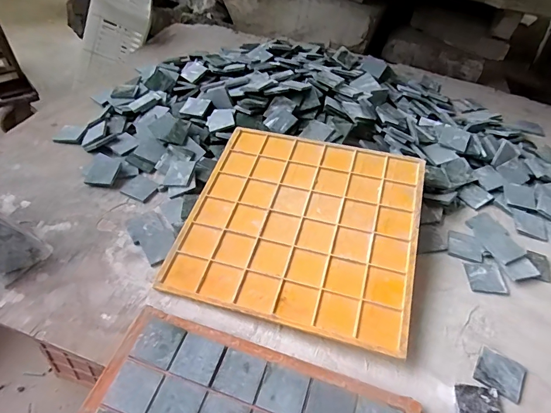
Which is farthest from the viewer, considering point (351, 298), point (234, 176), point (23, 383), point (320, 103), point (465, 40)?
point (465, 40)

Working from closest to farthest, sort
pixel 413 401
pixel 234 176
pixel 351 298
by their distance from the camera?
pixel 413 401
pixel 351 298
pixel 234 176

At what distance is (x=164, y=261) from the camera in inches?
20.59

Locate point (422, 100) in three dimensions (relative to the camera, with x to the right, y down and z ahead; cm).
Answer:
(30.3, -21.9, 77.6)

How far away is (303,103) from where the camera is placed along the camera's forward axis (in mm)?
697

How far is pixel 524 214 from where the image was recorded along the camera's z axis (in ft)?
2.015

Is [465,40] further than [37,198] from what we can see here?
Yes

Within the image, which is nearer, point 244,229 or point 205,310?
point 205,310

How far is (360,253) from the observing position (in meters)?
0.515

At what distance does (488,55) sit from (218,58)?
2.184 ft

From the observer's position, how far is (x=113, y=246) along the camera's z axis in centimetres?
53.9

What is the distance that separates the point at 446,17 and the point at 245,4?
0.533m

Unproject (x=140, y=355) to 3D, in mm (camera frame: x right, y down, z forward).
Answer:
(-157, 174, 436)

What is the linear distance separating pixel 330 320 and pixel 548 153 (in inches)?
23.98

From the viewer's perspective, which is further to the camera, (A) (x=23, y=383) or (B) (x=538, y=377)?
(A) (x=23, y=383)

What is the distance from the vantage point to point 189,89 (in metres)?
0.775

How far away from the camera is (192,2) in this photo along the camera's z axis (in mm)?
1131

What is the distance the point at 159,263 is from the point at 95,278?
8.4 centimetres

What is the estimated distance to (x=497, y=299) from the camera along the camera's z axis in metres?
0.510

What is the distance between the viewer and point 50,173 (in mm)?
613

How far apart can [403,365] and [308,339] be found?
0.377 feet

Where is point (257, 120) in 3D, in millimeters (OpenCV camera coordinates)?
(-33, -157, 684)

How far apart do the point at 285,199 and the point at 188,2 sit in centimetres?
86.8
